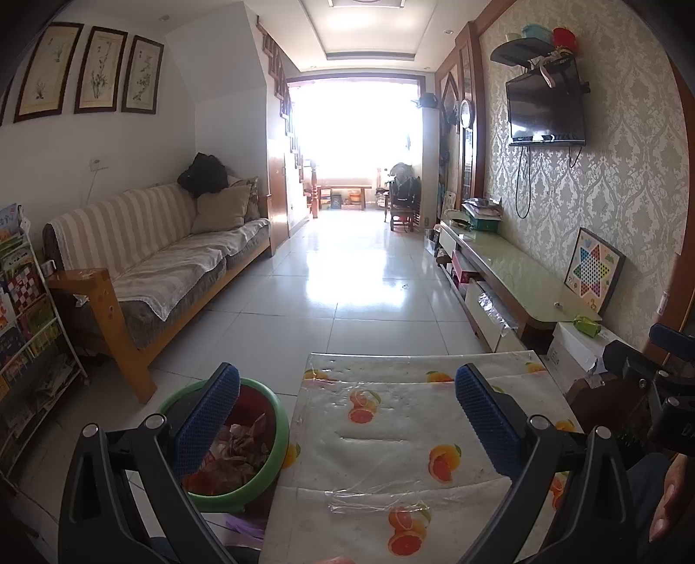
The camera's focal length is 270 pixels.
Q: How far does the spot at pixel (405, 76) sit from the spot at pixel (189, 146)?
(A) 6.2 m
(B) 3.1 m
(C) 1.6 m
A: B
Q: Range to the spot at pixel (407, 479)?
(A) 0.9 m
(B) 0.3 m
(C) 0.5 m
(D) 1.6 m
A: B
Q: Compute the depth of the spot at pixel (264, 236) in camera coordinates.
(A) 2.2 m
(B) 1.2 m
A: A
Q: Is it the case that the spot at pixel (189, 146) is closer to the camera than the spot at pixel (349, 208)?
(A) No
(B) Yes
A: B
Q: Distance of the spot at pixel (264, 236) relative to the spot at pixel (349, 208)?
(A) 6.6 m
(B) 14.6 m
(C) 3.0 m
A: C
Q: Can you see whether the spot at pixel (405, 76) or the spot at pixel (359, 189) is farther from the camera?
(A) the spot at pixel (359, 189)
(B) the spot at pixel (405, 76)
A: A
